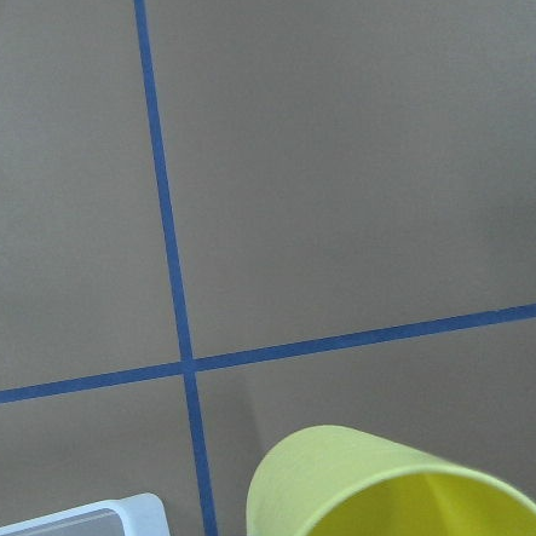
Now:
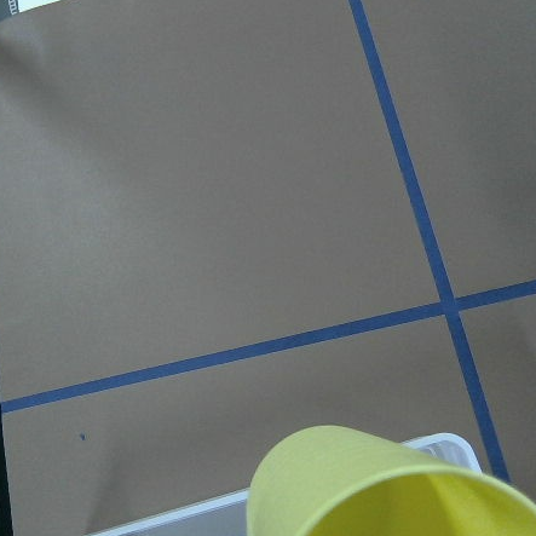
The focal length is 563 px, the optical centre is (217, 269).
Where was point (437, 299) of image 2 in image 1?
[178, 359]
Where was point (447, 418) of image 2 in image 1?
[171, 476]
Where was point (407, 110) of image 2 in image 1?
[177, 173]
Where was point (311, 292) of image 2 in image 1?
[67, 342]
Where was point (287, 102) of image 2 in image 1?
[72, 152]
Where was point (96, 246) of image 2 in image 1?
out of view
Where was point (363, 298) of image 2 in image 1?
[113, 352]
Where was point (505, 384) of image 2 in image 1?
[225, 446]
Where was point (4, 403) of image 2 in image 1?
out of view
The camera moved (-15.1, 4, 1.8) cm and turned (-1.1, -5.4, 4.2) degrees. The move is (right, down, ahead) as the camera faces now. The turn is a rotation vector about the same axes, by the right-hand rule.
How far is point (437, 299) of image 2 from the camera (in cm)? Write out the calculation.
Same point in image 1: (178, 359)
Lens distortion: small
Without the rotation = (178, 359) rotated by (1.1, 5.4, -4.2) degrees = (237, 348)
Parallax in x = 237 - 437 = -200 px
Pixels from centre = 237 - 217 = 20 px
Depth = (focal length * move right - pixels from centre * move ahead) / parallax = (563 * (-15.1) - 20 * 1.8) / (-200) = (-8501.3 - 36) / (-200) = -8537.3 / (-200) = 42.7 cm
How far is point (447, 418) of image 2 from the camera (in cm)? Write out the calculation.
Same point in image 1: (171, 476)
Lens distortion: small
Without the rotation = (171, 476) rotated by (1.1, 5.4, -4.2) degrees = (239, 464)
Parallax in x = 239 - 447 = -208 px
Pixels from centre = 239 - 217 = 22 px
Depth = (focal length * move right - pixels from centre * move ahead) / parallax = (563 * (-15.1) - 22 * 1.8) / (-208) = (-8501.3 - 39.6) / (-208) = -8540.9 / (-208) = 41.1 cm
